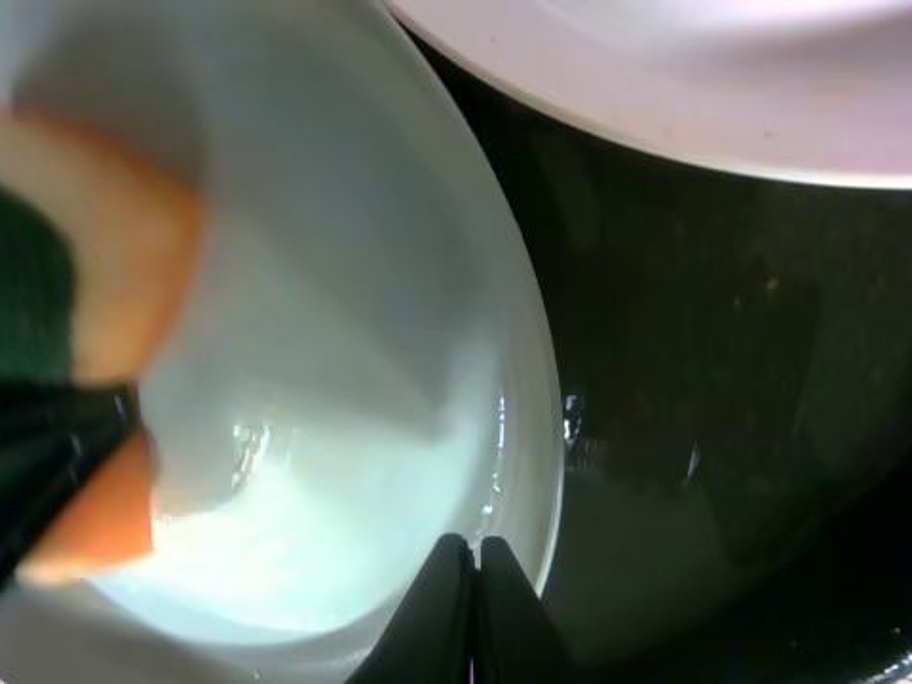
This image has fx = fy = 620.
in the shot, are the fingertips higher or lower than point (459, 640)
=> Higher
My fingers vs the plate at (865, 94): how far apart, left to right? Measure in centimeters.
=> Right: 5.4 cm
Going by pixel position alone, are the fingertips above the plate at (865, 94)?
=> No
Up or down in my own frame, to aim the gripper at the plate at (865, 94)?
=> Up
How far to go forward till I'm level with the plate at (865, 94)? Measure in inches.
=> 0.7 in
